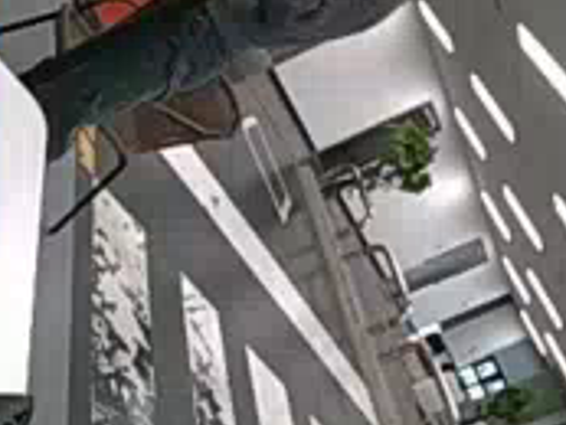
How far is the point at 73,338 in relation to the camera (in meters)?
2.298

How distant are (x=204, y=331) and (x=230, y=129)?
1.517 meters

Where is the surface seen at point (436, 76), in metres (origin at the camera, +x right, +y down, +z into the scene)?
(1.774, -1.571, 8.093)

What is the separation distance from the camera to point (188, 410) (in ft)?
9.500

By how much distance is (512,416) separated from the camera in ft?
27.085

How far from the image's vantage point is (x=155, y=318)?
2978 millimetres

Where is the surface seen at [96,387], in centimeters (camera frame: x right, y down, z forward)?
(-59.5, 55.8, 230.8)

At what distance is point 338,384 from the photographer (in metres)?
5.944

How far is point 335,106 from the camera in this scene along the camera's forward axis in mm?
8153

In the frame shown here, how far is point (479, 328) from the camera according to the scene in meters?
8.438

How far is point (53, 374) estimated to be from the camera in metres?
2.105

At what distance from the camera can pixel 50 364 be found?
2101mm

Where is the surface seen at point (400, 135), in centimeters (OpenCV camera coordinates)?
(138.1, -90.7, 827.3)

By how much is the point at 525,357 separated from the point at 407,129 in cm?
301.2
